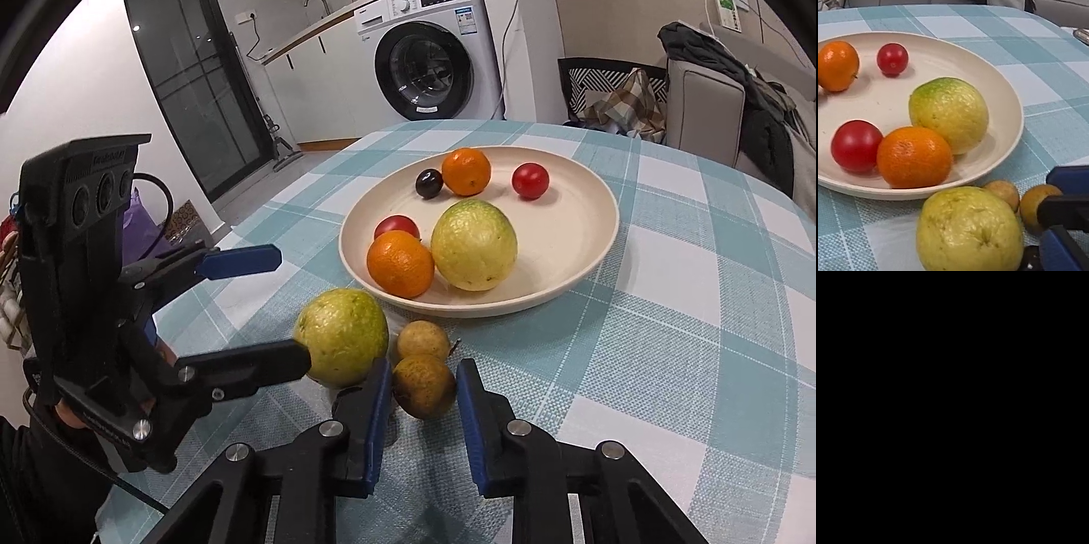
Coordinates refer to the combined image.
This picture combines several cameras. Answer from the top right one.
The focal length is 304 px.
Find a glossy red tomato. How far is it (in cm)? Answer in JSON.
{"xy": [856, 146], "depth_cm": 16.8}
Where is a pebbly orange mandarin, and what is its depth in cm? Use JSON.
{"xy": [915, 156], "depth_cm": 15.4}
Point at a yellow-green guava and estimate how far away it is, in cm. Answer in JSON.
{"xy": [968, 239], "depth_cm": 11.4}
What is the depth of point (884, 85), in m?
0.26
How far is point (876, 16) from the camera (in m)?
0.40
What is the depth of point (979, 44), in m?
0.36
